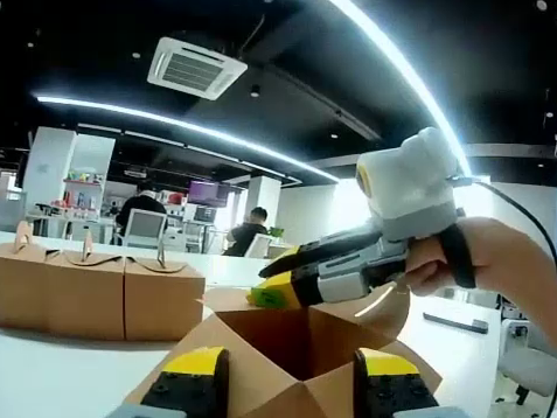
Which is further into the scene, the spot at pixel column 369, row 175 or the spot at pixel column 443, row 60?
Answer: spot at pixel column 443, row 60
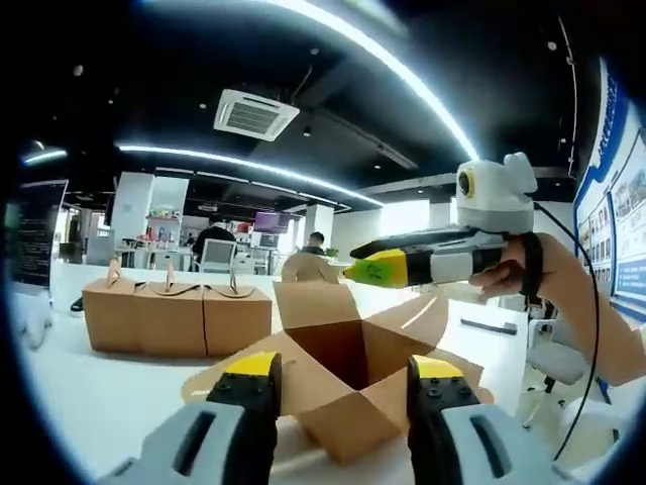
Which is further into the scene, the spot at pixel column 287, row 372 or the spot at pixel column 217, row 225?
Answer: spot at pixel column 217, row 225
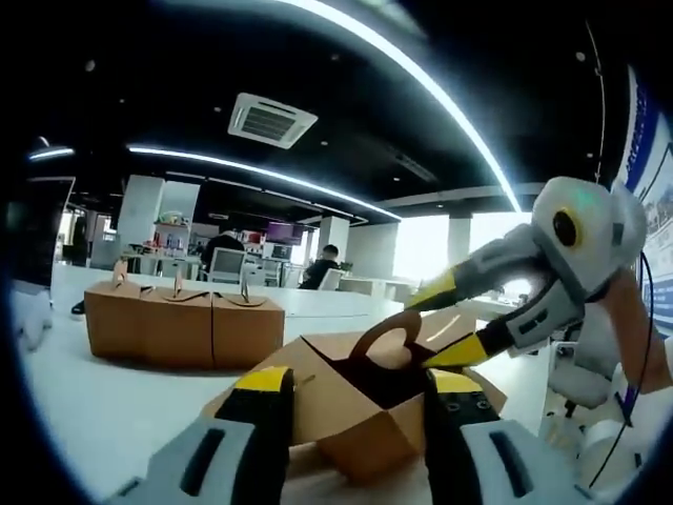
Which is further into the scene, the spot at pixel column 347, row 222 or the spot at pixel column 412, row 451?
Answer: spot at pixel column 347, row 222
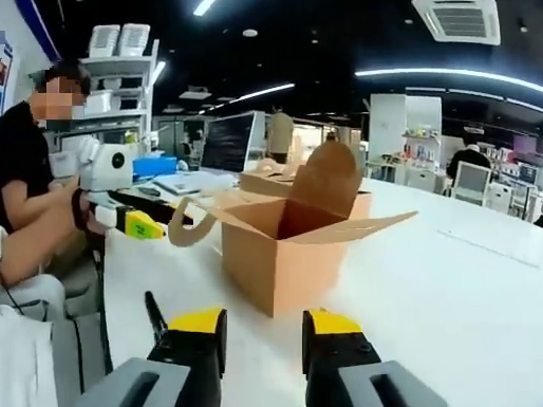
Which is further into the scene, the spot at pixel column 180, row 75 or the spot at pixel column 315, row 295?
Answer: spot at pixel column 180, row 75
